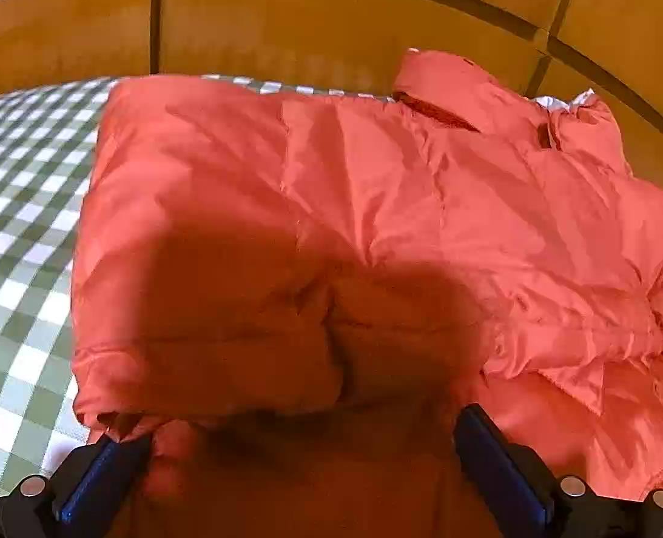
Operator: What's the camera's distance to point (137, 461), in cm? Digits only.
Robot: 8
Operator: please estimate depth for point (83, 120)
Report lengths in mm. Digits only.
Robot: 229
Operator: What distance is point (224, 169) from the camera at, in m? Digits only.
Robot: 0.12
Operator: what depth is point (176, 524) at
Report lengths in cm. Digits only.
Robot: 8
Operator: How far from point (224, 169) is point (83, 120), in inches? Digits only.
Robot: 8
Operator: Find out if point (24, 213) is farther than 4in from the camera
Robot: Yes
